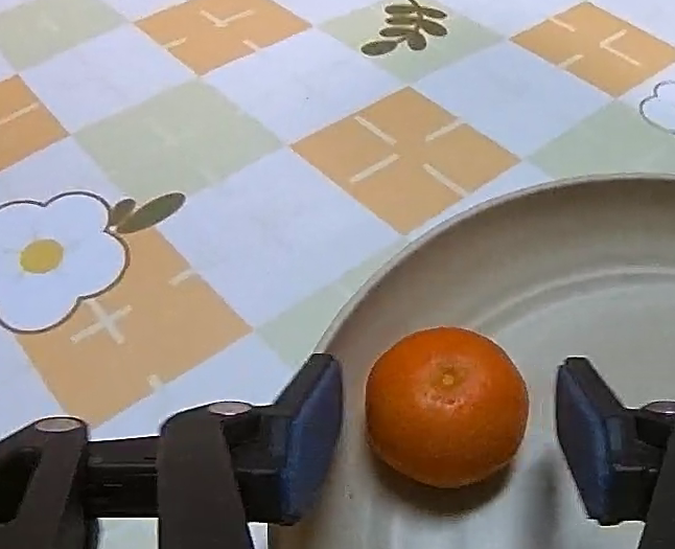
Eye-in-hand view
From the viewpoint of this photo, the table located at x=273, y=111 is two hundred seventy-four millimetres away.
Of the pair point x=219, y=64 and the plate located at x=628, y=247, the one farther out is point x=219, y=64.
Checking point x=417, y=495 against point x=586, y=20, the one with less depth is point x=417, y=495.
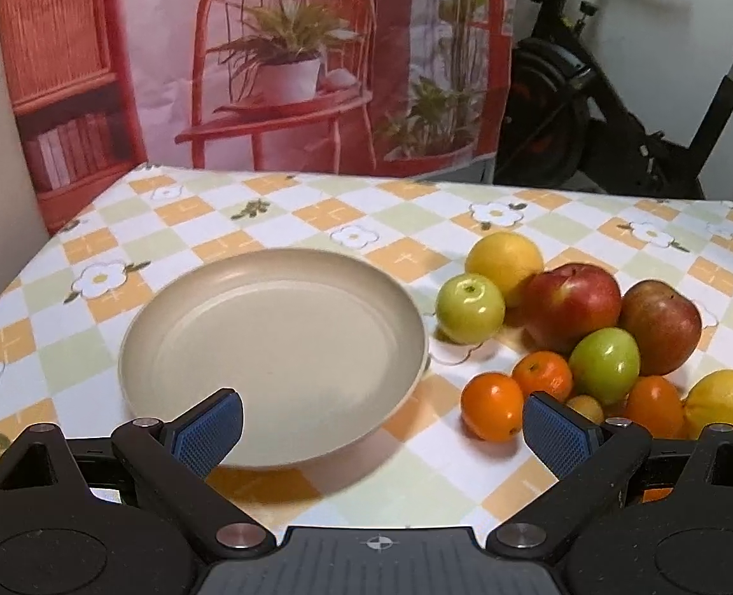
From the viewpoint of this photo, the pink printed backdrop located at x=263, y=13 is seven hundred fifty-four millimetres away.
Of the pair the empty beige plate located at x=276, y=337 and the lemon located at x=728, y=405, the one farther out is the empty beige plate.
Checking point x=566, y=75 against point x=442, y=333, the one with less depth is point x=442, y=333.
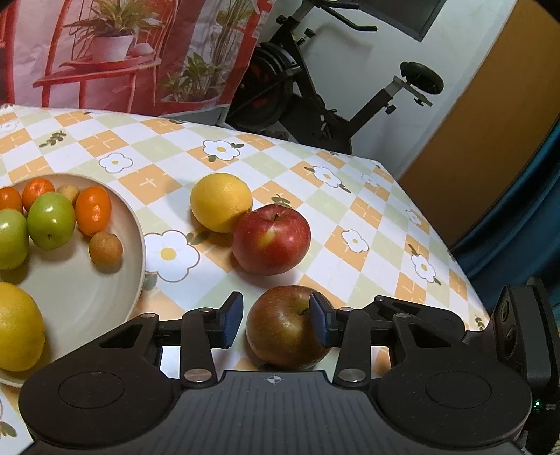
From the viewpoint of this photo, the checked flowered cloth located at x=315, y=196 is three hundred seventy-two millimetres away.
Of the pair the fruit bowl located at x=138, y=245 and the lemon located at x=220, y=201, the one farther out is the lemon.
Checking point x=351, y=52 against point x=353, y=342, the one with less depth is point x=353, y=342.
